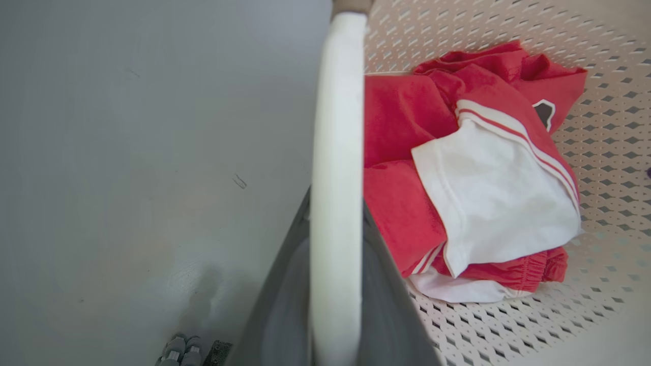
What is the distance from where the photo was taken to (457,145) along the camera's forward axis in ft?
0.508

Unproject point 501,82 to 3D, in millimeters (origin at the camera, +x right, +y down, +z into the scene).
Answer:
(128, -67, 177)

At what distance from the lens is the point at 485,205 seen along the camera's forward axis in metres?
0.166

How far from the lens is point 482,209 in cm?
16.6

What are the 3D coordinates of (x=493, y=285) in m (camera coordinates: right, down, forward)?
(0.125, 0.083, 0.180)

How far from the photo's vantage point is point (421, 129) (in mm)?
161

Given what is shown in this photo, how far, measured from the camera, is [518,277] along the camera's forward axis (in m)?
0.184

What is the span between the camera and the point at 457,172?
158 mm

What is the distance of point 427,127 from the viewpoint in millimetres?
164

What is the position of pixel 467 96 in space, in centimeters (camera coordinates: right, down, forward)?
(9.6, -5.3, 16.5)

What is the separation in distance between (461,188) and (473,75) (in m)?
0.081

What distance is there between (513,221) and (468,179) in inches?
1.81

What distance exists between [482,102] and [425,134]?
4.5cm

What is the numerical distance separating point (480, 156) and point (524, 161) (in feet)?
0.110

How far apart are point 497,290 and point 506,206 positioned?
0.067 meters

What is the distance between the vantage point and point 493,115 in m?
0.161

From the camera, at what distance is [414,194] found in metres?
0.156
